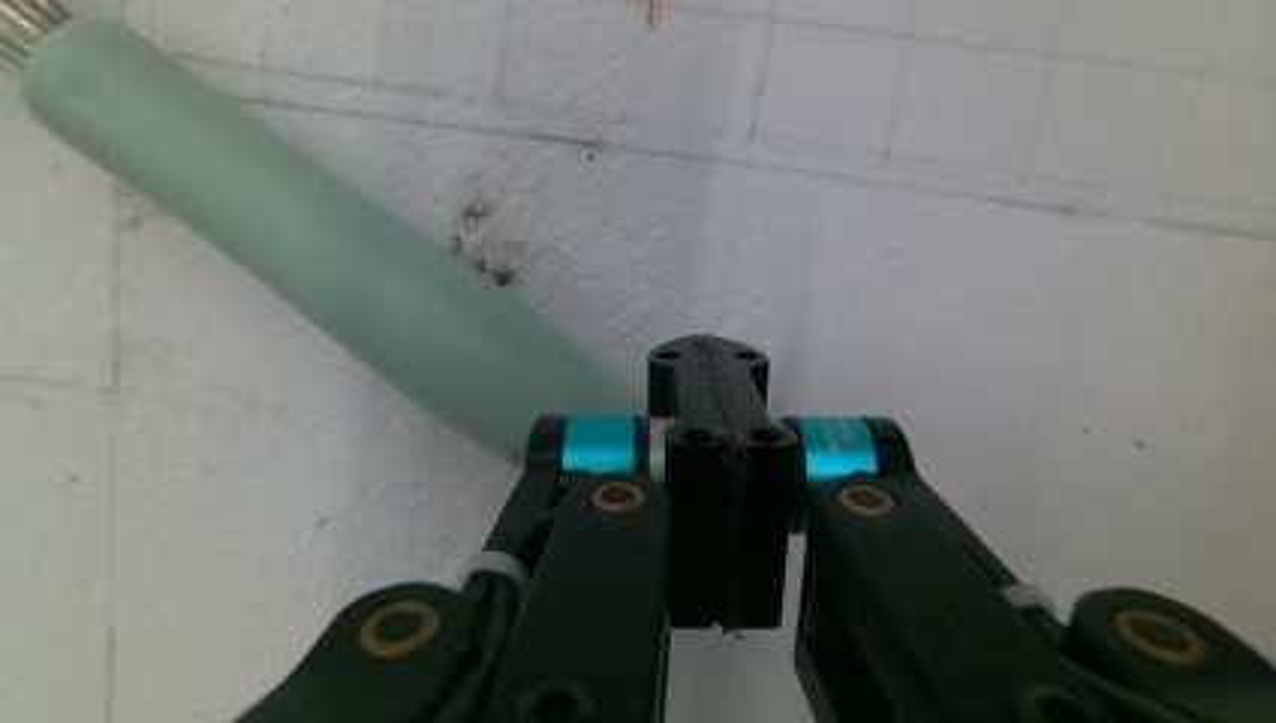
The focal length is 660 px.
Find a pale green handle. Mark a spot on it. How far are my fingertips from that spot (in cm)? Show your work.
Where the fingertips would meet: at (694, 404), depth ≈ 11.4 cm
Pale green handle: at (461, 347), depth ≈ 11.3 cm
Ahead = object depth - fingertip depth = 11.3 - 11.4 = -0.1 cm
Right of the fingertips ≈ -4.0 cm
Down from the fingertips ≈ -1.0 cm
Straight-line distance = √(ahead² + right² + down²) = √((-0.1)² + (-4.0)² + (-1.0)²) = 4.1 cm
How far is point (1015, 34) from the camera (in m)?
0.110
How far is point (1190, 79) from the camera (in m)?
0.108
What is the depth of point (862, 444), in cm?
7.4
